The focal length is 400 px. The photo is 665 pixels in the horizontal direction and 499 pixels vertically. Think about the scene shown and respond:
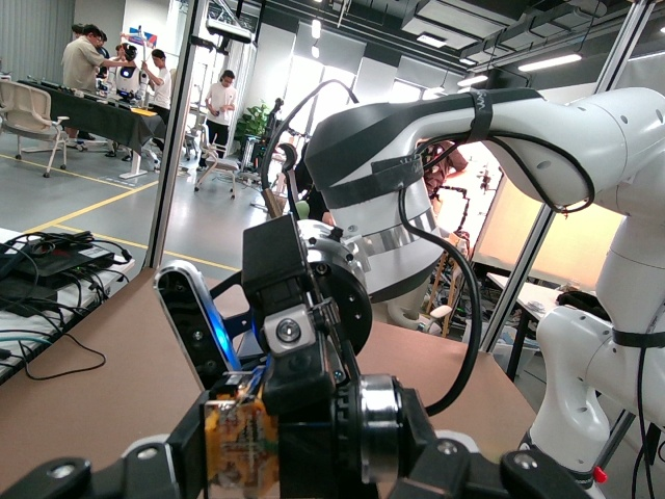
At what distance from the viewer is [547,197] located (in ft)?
1.575

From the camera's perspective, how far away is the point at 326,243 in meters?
0.290

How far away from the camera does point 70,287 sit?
1.025 meters

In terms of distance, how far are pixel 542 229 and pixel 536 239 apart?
41 mm

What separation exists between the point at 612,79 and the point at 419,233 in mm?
1374

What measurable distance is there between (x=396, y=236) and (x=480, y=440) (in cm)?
77.5

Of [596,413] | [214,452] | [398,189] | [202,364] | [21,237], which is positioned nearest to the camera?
[214,452]

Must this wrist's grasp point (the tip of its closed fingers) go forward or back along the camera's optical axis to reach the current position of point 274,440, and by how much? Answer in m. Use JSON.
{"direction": "back", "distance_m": 0.038}

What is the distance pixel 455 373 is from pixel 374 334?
0.922 feet

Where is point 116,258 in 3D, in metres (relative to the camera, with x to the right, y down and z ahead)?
(-0.667, 0.013, 1.219)

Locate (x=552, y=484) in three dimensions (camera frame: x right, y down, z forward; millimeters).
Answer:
(51, 54, 94)

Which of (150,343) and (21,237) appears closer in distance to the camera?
(150,343)

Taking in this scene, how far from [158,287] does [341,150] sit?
234mm

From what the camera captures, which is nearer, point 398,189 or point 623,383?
point 398,189

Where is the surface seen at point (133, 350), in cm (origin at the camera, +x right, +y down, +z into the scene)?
(-45.1, 21.6, 89.2)

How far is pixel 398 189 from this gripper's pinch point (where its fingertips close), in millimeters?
265

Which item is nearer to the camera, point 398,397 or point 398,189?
point 398,397

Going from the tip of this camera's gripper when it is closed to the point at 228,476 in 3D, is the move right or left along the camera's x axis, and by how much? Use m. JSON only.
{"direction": "left", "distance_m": 0.023}

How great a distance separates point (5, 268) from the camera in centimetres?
93.5

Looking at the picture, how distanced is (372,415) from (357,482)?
0.83 inches

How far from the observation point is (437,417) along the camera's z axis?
3.252 ft

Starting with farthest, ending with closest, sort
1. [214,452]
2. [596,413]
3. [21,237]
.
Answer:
[21,237] → [596,413] → [214,452]

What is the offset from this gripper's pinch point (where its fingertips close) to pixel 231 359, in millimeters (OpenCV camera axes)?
(-47, -5, 54)

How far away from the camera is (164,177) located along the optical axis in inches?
46.96

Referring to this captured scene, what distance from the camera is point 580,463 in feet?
2.316

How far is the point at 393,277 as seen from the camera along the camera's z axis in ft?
1.309

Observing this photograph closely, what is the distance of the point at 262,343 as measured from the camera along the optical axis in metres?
0.156
